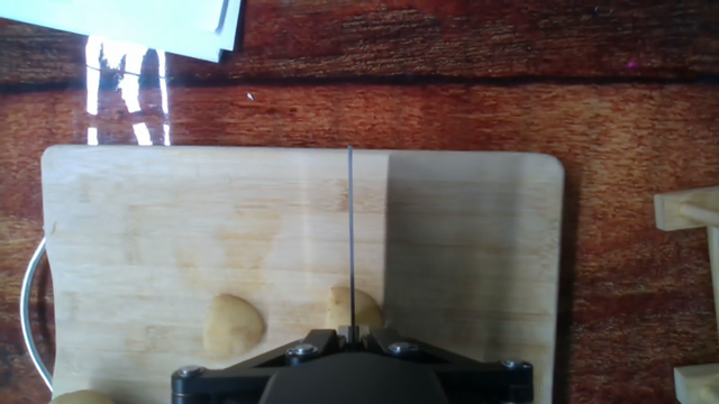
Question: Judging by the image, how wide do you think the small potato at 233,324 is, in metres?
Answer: About 0.036 metres.

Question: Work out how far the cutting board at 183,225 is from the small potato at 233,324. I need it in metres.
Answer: Estimated: 0.072 metres.

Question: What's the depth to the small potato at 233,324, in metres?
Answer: 0.322 metres, roughly.

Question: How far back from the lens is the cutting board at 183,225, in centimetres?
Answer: I'd estimate 33.0 centimetres.

